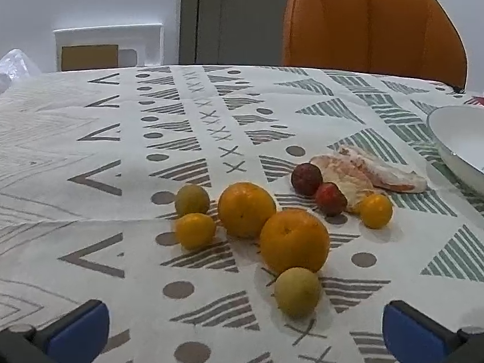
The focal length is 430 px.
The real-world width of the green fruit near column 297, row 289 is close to 3 cm.
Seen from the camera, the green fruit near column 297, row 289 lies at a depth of 23 cm.
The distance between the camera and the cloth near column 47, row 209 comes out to 29 cm.
